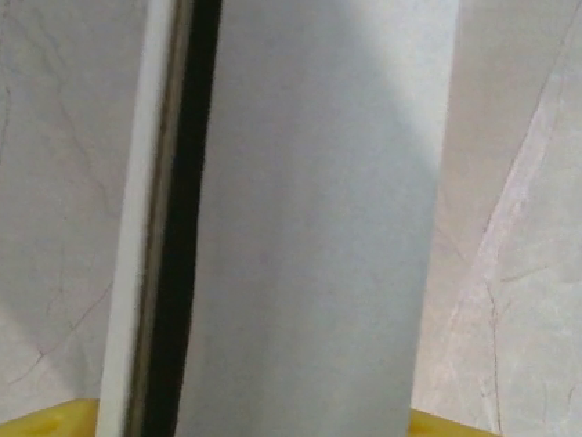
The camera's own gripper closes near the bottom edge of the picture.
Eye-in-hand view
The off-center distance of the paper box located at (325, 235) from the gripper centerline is 11 mm to the right.
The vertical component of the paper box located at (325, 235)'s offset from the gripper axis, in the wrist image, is 43 mm up.
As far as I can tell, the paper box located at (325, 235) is 63 mm from the camera.
